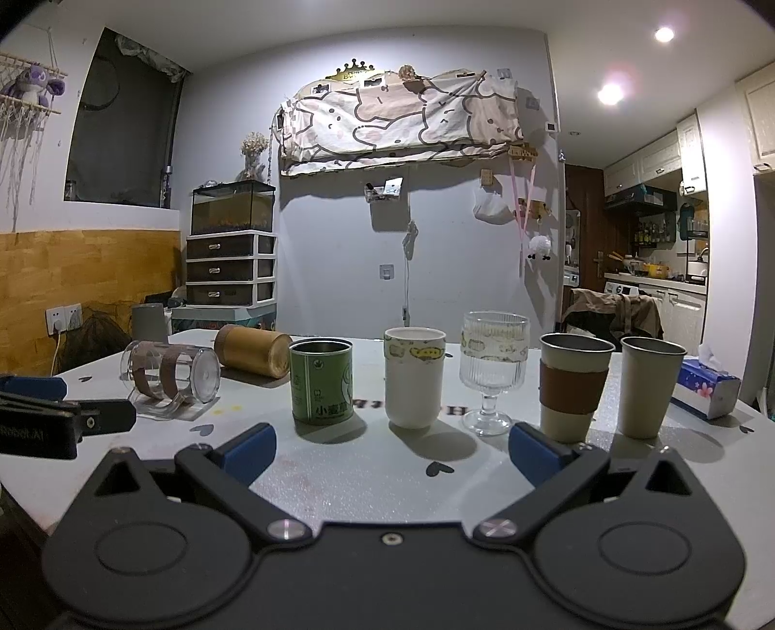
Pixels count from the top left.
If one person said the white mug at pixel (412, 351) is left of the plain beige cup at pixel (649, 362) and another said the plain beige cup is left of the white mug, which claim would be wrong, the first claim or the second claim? the second claim
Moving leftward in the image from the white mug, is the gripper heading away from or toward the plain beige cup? away from
